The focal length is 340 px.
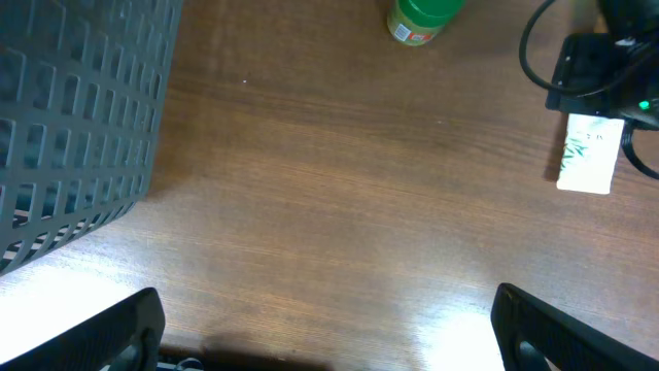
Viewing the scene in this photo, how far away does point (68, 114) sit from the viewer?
225 mm

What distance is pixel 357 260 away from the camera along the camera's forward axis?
0.429m

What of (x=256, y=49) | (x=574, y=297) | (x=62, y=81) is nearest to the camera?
(x=62, y=81)

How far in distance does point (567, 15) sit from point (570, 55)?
0.629 ft

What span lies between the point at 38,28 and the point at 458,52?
1.344 feet

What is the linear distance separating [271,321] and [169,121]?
0.283 metres

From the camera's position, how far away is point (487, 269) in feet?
1.429

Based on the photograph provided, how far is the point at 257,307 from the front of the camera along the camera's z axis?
16.80 inches

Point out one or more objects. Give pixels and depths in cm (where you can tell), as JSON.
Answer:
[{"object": "green jar", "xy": [422, 20], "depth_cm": 34.6}, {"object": "dark mesh basket", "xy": [72, 124]}, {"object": "tube", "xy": [589, 155], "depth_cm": 42.5}]

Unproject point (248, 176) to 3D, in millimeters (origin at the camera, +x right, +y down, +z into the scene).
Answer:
(-103, -12, 418)

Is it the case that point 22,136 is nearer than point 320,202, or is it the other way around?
point 22,136

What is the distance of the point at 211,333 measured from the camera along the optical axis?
0.426 metres

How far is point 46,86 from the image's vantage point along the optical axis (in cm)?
20.0

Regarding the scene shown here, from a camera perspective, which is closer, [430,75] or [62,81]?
[62,81]

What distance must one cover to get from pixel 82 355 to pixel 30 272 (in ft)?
1.584

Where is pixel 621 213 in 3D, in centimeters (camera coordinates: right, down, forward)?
(38.5, 3.6, 43.9)

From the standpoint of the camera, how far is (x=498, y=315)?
9.3 cm

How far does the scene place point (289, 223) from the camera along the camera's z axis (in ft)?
1.388
